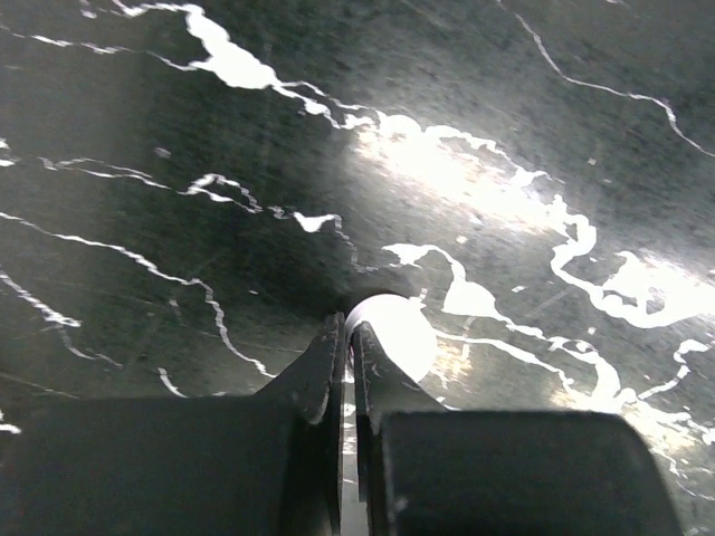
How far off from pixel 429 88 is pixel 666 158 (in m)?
0.09

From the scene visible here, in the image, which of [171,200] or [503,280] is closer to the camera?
[171,200]

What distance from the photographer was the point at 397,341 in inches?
6.01

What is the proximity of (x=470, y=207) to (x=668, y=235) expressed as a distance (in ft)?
0.25

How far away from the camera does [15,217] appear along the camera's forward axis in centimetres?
13.2

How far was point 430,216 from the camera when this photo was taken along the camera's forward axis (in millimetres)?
145

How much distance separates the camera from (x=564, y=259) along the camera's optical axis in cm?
15.5

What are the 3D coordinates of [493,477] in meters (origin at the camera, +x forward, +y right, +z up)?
(0.035, 0.011, -0.017)

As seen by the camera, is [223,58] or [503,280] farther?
[503,280]

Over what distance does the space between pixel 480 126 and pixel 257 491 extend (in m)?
0.13

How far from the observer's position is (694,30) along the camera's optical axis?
135 mm

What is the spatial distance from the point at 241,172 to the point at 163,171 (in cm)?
2.4

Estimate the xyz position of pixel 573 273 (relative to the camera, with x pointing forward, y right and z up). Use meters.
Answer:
(0.157, 0.078, 0.000)

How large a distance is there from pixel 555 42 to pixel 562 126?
0.083ft

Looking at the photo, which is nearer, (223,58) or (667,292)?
(223,58)

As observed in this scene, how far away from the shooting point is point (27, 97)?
123mm

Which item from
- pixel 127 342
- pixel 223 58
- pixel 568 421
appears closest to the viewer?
pixel 568 421

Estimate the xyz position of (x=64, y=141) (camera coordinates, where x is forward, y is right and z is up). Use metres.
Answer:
(0.127, -0.087, 0.039)

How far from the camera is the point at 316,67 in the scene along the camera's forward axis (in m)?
0.13

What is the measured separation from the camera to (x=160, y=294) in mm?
145

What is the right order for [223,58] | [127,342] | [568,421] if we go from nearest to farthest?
[568,421] < [223,58] < [127,342]

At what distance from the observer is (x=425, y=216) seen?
0.476 feet
